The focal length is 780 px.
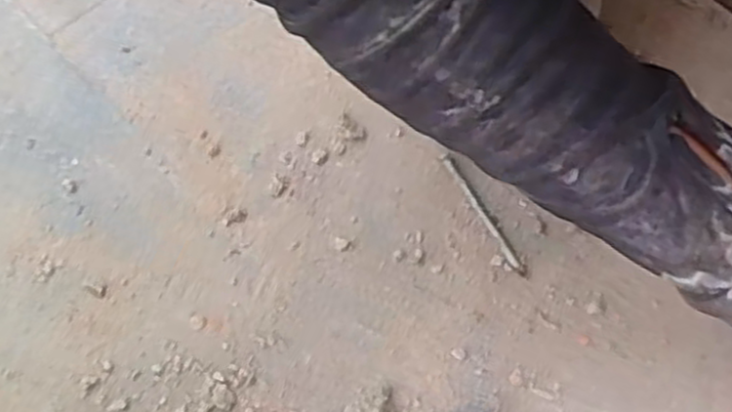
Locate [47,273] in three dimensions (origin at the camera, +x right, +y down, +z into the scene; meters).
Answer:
(-0.156, 0.033, 0.380)

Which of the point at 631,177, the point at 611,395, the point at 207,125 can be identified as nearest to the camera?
the point at 631,177

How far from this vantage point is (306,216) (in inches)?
15.44

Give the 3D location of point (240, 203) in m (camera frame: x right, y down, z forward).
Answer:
(-0.064, -0.001, 0.394)

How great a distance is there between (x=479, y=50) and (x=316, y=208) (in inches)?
6.47

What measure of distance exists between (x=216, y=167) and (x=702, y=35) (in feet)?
0.918

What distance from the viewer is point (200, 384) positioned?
35.4 centimetres

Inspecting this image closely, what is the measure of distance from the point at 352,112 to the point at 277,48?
0.061m

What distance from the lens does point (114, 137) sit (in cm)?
41.5

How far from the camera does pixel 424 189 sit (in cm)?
39.8

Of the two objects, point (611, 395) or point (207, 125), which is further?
point (207, 125)

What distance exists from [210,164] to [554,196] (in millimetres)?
200

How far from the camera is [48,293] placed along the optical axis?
14.81 inches

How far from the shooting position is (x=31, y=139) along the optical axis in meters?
0.413

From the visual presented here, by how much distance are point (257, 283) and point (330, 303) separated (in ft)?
0.122

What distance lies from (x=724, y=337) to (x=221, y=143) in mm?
267

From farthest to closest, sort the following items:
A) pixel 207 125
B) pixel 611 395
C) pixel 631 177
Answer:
pixel 207 125 > pixel 611 395 > pixel 631 177

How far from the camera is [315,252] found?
38.3 cm

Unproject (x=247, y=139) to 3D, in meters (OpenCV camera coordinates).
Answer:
(-0.063, -0.035, 0.411)

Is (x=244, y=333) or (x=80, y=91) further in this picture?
(x=80, y=91)

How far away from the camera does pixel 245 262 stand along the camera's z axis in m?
0.381

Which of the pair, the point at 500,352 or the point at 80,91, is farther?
the point at 80,91

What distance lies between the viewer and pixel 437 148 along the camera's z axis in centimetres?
40.5
